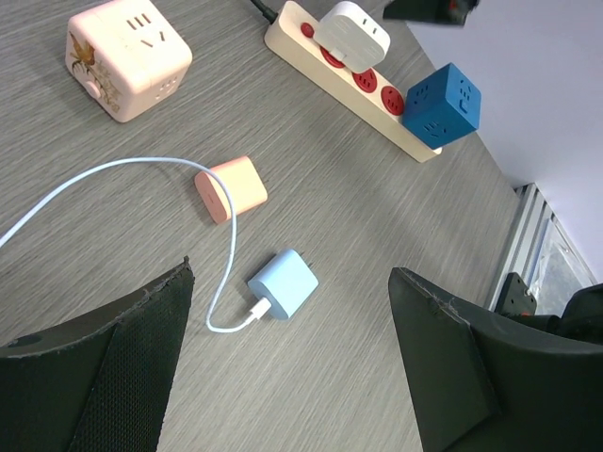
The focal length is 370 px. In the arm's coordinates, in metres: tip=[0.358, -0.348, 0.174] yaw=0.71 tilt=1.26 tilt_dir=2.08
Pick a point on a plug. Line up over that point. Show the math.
Plug: pixel (285, 282)
Where the gripper would land: (208, 301)
Offset right in the image ≈ 0.071 m
Offset up in the image ≈ 0.024 m
Image right, in the arm's axes = (cos(yaw), sin(yaw)) = (cos(0.71), sin(0.71)) = (0.758, 0.652)
Image up, in the arm's axes = (-sin(yaw), cos(yaw)) = (-0.652, 0.758)
Move = offset right * image right + offset up * image up = 0.071 * (0.758, 0.652) + 0.024 * (-0.652, 0.758) = (0.038, 0.064) m
Goal = tip + move = (0.358, -0.348) + (0.038, 0.064) = (0.396, -0.284) m
Distance to move = sqrt(0.038^2 + 0.064^2) = 0.074 m
Already lined up (within 0.02 m)? 0.074 >= 0.02, so no
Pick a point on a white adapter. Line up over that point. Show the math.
White adapter: pixel (349, 33)
Where the gripper would land: (208, 301)
Offset right in the image ≈ 0.105 m
Offset up in the image ≈ 0.254 m
Image right, in the arm's axes = (cos(yaw), sin(yaw)) = (cos(0.71), sin(0.71)) = (0.758, 0.652)
Image up, in the arm's axes = (-sin(yaw), cos(yaw)) = (-0.652, 0.758)
Move = offset right * image right + offset up * image up = 0.105 * (0.758, 0.652) + 0.254 * (-0.652, 0.758) = (-0.086, 0.261) m
Goal = tip + move = (0.358, -0.348) + (-0.086, 0.261) = (0.272, -0.087) m
Distance to move = sqrt((-0.086)^2 + 0.261^2) = 0.275 m
Already lined up (within 0.02 m)? 0.275 >= 0.02, so no
